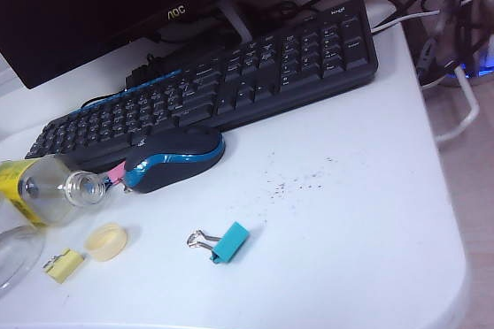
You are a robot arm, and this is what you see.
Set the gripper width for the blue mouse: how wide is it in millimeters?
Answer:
46 mm
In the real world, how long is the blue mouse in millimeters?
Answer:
92 mm
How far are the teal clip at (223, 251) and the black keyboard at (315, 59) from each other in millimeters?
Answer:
215 mm
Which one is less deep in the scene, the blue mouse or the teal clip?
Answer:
The teal clip
